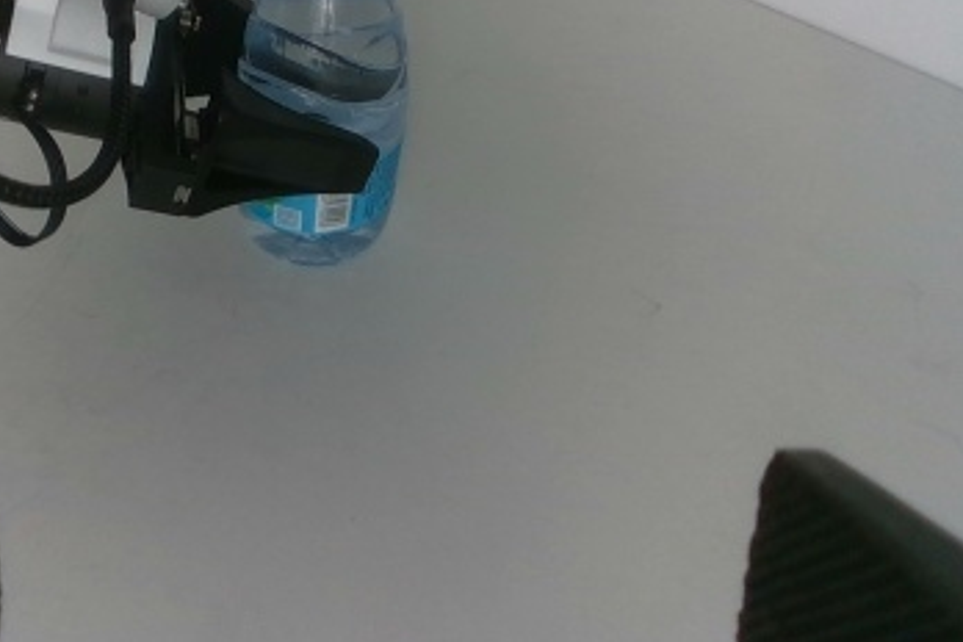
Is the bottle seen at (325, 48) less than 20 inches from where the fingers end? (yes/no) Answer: Yes
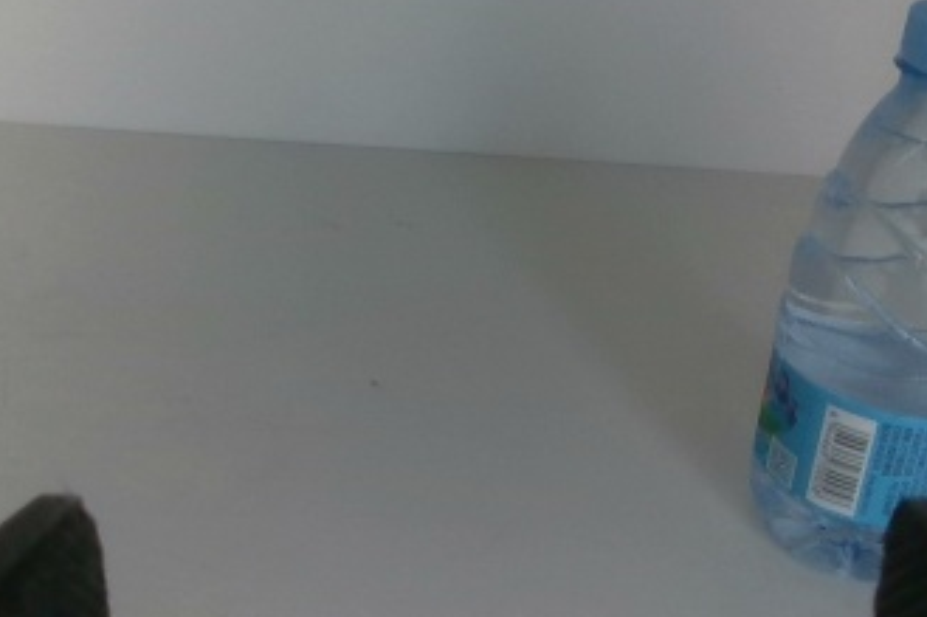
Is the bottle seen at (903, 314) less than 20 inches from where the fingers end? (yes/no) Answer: Yes
